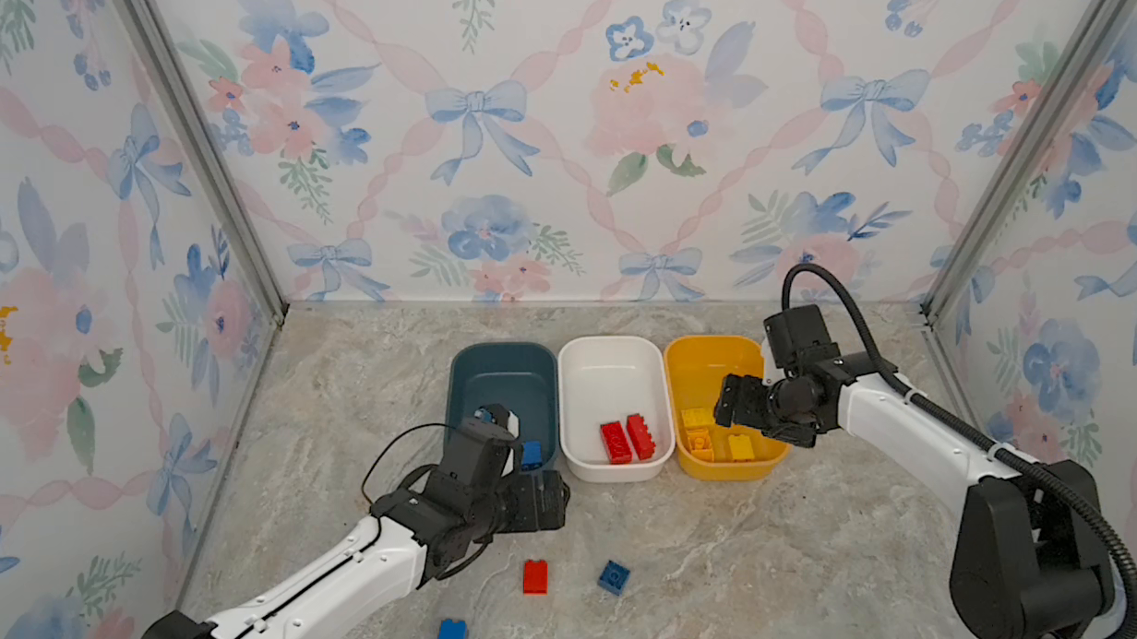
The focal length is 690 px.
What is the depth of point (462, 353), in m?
1.076
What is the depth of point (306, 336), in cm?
119.2
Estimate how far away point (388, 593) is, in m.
0.562
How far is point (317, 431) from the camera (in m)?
1.064
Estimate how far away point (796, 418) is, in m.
0.793
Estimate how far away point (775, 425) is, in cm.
84.0
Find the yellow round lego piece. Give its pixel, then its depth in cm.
(698, 439), 100.6 cm
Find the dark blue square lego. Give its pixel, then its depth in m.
(614, 575), 0.899 m
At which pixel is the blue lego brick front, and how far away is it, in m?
(451, 634), 0.853 m
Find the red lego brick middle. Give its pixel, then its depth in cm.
(645, 444), 102.4 cm
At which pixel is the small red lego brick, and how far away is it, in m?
(536, 573), 0.915 m
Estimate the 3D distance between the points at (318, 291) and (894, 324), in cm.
103.1
